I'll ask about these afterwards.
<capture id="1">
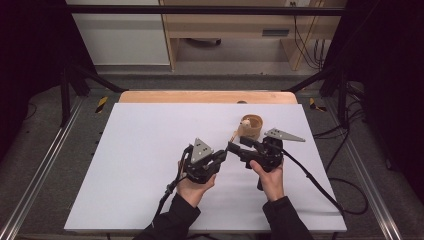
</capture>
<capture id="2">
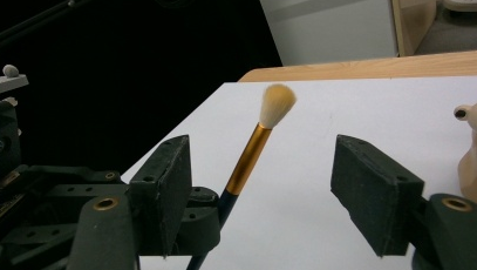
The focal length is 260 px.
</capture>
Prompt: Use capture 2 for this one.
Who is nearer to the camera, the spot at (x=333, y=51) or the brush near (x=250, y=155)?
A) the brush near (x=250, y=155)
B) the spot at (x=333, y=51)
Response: A

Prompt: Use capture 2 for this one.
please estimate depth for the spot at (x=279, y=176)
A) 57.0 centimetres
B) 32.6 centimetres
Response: B

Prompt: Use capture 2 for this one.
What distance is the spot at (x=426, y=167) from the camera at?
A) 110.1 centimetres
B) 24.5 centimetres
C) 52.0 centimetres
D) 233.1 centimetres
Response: B

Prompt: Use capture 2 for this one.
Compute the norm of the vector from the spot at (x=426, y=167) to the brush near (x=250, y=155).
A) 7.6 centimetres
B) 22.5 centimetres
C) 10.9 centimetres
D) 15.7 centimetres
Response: B

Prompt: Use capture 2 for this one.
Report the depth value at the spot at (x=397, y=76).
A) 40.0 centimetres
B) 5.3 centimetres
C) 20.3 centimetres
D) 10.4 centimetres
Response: A

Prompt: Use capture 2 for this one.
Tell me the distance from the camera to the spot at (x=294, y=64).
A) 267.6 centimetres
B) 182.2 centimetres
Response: B

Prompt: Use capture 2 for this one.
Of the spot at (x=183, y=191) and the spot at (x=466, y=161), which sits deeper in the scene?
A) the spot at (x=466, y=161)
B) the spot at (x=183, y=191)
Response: A

